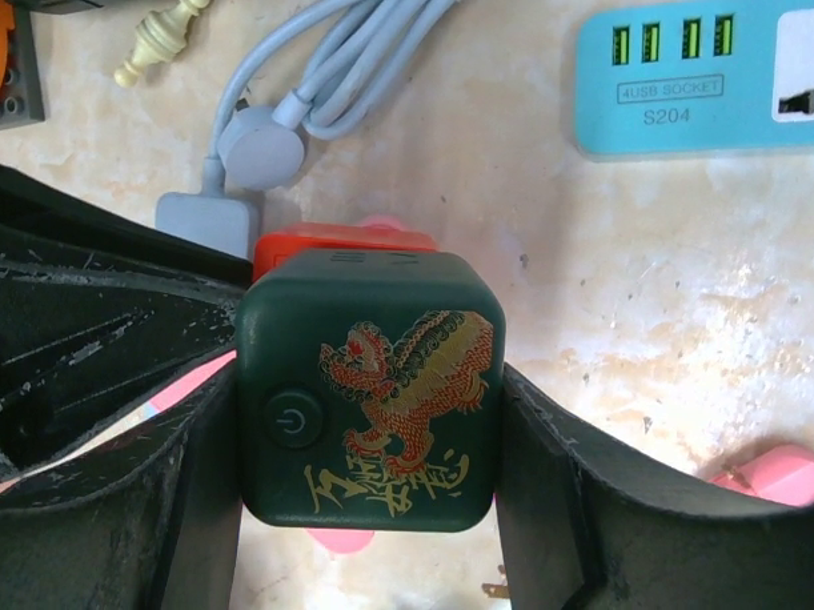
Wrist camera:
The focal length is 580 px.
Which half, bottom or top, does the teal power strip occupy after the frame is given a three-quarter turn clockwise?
top
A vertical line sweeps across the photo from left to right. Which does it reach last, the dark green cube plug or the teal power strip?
the teal power strip
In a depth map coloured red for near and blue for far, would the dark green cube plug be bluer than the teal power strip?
no
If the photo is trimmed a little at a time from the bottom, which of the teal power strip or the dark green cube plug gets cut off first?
the dark green cube plug
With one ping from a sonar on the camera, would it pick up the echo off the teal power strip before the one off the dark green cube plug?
no
